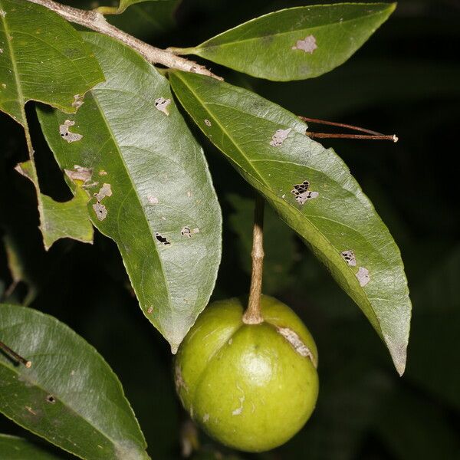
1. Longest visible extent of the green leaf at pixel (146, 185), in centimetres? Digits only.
6.4
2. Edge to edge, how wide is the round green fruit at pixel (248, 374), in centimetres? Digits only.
3.3
